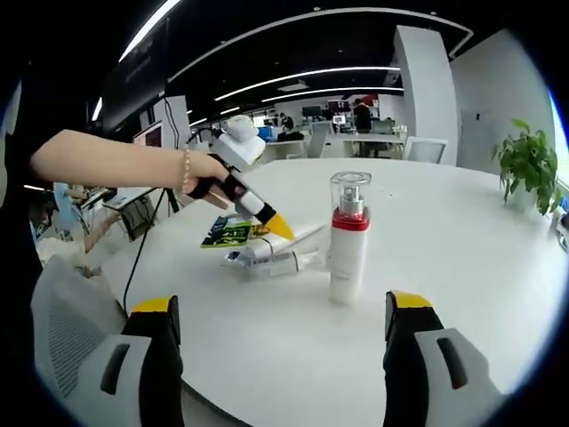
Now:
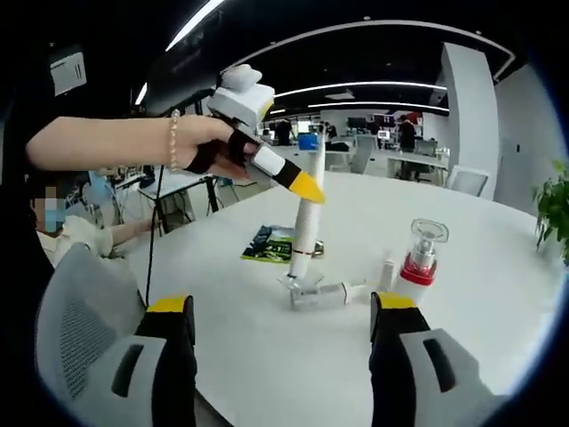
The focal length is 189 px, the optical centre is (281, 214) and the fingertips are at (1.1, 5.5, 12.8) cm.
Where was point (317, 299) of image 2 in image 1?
[269, 266]
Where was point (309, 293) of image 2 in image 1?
[261, 261]
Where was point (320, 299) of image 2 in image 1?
[272, 266]
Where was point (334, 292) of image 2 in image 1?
[285, 259]
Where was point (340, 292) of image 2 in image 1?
[290, 259]
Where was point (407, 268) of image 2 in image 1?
[337, 217]
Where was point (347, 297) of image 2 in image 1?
[298, 264]
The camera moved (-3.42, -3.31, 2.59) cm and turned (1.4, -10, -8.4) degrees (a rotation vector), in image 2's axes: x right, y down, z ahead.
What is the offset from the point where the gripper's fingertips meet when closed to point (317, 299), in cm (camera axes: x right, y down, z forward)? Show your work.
In image 1: (269, 266)
Lens distortion: too large to triangulate
Depth ≈ 25.5 cm
Right of the camera ≈ 5.3 cm
Down from the camera ≈ 12.6 cm
Offset = (right, down, depth) - fingertips = (5.3, 12.6, 25.5) - (1.1, 5.5, 12.8) = (4.2, 7.1, 12.7) cm
Between the fingers? no
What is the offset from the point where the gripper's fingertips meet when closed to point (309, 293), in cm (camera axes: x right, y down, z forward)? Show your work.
In image 1: (261, 261)
Lens distortion: too large to triangulate
Depth ≈ 26.1 cm
Right of the camera ≈ 4.1 cm
Down from the camera ≈ 11.7 cm
Offset = (right, down, depth) - fingertips = (4.1, 11.7, 26.1) - (1.1, 5.5, 12.8) = (3.0, 6.2, 13.3) cm
Between the fingers? no
